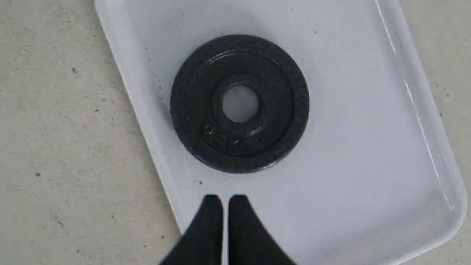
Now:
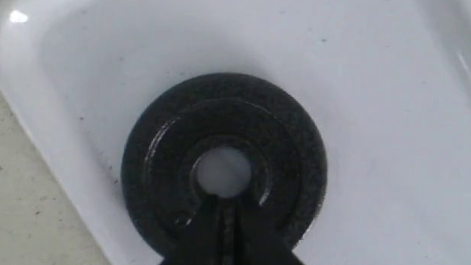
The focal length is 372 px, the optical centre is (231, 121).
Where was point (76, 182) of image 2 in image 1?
[135, 90]
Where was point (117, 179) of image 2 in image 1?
[164, 95]
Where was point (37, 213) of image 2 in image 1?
[96, 110]
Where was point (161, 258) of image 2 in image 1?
[183, 159]
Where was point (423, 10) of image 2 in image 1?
[377, 27]
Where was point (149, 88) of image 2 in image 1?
[198, 38]
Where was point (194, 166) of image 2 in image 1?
[223, 92]
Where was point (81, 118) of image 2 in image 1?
[146, 48]
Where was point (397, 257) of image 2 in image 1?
[342, 185]
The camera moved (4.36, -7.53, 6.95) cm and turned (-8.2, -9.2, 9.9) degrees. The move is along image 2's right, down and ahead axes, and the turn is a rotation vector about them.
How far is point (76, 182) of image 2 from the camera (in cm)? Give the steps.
Same point in image 1: (135, 90)
Lens distortion: small
With the camera's turn undone = (135, 90) rotated by (8.2, 9.2, -9.9) degrees = (187, 49)
Disparity in y = 49 - 182 = -133 px
Pixels from centre = 49 - 121 = -72 px
Depth = (focal length * move down - pixels from centre * move ahead) / disparity = (372 * (-7.53) - (-72) * 6.95) / (-133) = (-2801.16 - (-500.4)) / (-133) = -2300.76 / (-133) = 17.3 cm
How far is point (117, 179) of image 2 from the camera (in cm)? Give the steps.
Same point in image 1: (164, 95)
Lens distortion: small
With the camera's turn undone = (164, 95) rotated by (8.2, 9.2, -9.9) degrees = (216, 49)
Disparity in y = 49 - 179 = -130 px
Pixels from centre = 49 - 121 = -72 px
Depth = (focal length * move down - pixels from centre * move ahead) / disparity = (372 * (-7.53) - (-72) * 6.95) / (-130) = (-2801.16 - (-500.4)) / (-130) = -2300.76 / (-130) = 17.7 cm
